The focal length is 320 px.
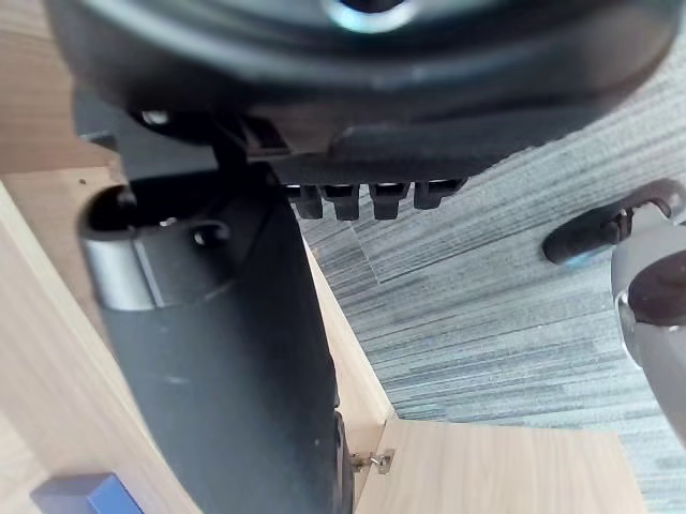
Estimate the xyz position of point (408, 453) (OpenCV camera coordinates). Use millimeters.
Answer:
(116, 379, 633)

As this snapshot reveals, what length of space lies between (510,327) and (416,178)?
630 millimetres

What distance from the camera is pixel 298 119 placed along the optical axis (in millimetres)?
50

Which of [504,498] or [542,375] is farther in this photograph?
[542,375]

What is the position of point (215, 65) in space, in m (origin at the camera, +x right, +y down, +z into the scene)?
(-0.017, -0.024, 0.041)

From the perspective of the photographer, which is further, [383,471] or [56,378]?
[383,471]

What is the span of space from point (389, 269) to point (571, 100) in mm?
631

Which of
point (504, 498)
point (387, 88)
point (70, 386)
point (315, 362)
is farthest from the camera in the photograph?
point (504, 498)

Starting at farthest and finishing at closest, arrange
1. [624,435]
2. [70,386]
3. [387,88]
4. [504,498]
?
[624,435] → [504,498] → [70,386] → [387,88]

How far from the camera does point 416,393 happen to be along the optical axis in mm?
748

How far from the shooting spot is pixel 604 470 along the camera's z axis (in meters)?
0.50

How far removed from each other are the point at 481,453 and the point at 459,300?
0.28 m

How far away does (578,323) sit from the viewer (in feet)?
1.88

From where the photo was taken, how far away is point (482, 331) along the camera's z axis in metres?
0.64

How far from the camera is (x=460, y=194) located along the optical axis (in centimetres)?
57.7

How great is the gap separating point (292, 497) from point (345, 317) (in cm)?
69.1

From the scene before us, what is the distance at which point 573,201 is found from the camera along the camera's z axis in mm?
515

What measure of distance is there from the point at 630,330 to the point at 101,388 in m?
0.55

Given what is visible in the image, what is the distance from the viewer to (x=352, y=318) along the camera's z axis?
2.459ft

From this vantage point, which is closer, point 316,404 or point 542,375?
point 316,404

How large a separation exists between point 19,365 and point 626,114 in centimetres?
88.4

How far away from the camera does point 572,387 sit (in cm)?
61.0

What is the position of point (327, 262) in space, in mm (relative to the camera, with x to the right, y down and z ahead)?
(-50, 6, 727)
